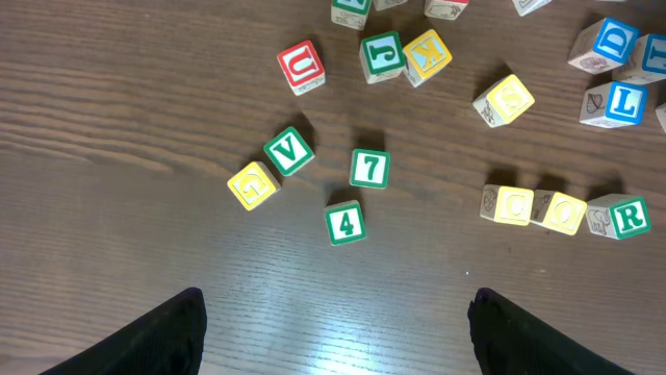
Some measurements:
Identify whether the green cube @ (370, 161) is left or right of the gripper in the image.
right
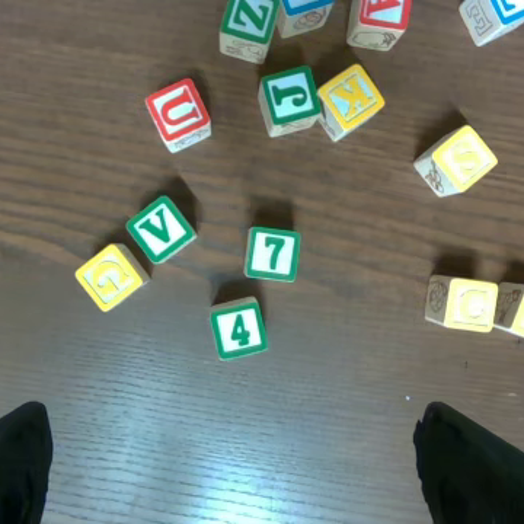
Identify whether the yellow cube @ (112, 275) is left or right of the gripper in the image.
left
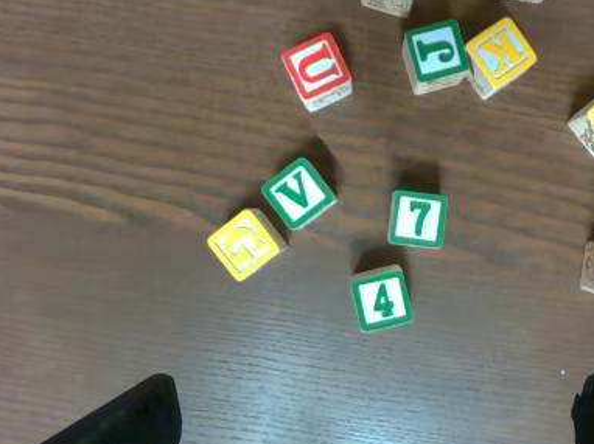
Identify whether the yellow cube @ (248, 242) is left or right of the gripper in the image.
left
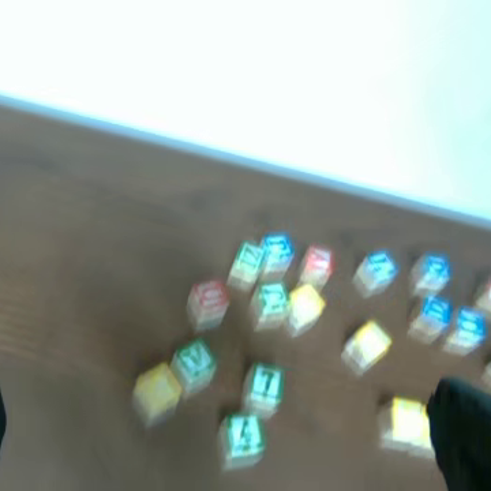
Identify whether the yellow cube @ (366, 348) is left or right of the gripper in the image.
right
